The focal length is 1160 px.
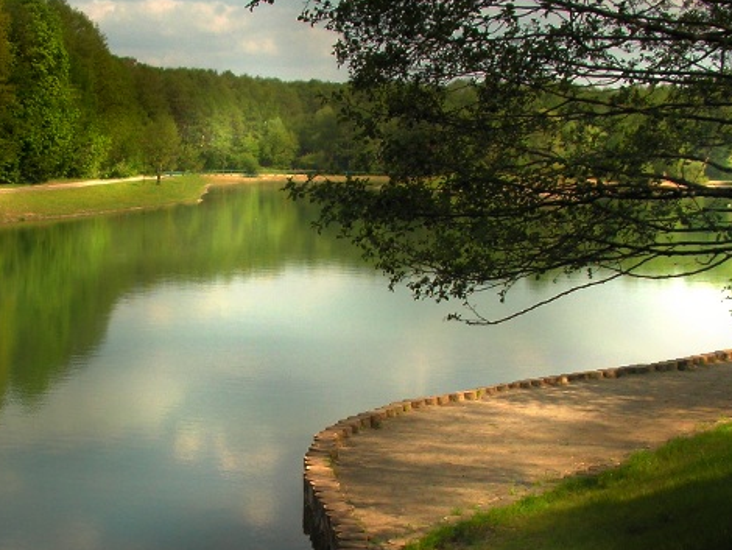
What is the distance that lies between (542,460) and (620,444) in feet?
3.76

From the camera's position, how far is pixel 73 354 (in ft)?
65.5

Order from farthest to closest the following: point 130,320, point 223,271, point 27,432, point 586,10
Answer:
1. point 223,271
2. point 130,320
3. point 27,432
4. point 586,10

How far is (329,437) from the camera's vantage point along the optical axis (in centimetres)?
1259

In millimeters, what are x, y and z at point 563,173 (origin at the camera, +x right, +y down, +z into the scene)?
(1069, -549, 6510)

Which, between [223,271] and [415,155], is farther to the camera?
[223,271]

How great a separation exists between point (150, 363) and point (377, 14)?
1379cm

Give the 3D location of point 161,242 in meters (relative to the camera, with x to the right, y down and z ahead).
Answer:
(-7.79, -1.25, 43.71)

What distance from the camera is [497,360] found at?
64.8 ft

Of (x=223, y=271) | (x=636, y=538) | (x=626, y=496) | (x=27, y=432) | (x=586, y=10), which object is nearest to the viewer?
(x=586, y=10)

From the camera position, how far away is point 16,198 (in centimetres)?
5272

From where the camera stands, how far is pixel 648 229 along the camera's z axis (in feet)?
21.8

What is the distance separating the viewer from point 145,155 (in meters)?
78.5

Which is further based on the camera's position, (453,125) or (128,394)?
(128,394)

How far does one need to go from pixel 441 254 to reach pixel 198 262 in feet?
101

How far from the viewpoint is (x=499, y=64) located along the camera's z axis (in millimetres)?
6195

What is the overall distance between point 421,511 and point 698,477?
7.64ft

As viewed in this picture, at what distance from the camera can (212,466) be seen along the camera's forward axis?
42.8 ft

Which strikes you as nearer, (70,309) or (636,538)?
(636,538)

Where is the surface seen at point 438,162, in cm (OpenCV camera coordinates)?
(39, -61, 650)

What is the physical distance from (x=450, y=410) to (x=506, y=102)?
836cm

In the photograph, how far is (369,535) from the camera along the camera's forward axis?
957 centimetres

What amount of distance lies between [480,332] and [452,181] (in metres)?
16.4
